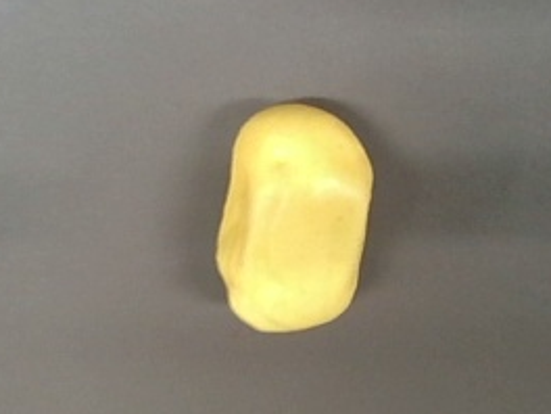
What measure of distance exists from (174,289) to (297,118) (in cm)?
9.9

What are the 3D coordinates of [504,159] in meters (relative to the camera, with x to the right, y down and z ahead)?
(0.092, -0.019, 0.330)

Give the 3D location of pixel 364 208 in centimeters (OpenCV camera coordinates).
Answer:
(3.3, 0.0, 30.3)

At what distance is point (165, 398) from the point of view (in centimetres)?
37.1

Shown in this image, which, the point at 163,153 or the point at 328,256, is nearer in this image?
the point at 328,256

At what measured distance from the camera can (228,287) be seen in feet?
1.043

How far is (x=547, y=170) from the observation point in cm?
33.2

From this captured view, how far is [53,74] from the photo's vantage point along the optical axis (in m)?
0.318

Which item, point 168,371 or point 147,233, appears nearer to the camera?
point 147,233

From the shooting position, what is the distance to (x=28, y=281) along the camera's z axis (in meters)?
0.351

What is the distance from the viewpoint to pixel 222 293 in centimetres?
35.3

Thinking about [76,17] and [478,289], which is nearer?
[76,17]

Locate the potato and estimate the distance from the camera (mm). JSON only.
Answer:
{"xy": [297, 218], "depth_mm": 296}

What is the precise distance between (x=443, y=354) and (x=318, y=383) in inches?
2.25

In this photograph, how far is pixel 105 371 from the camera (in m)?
0.366

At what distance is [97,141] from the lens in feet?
1.077

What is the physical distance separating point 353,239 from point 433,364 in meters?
0.092

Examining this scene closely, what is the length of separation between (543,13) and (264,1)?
0.106 m
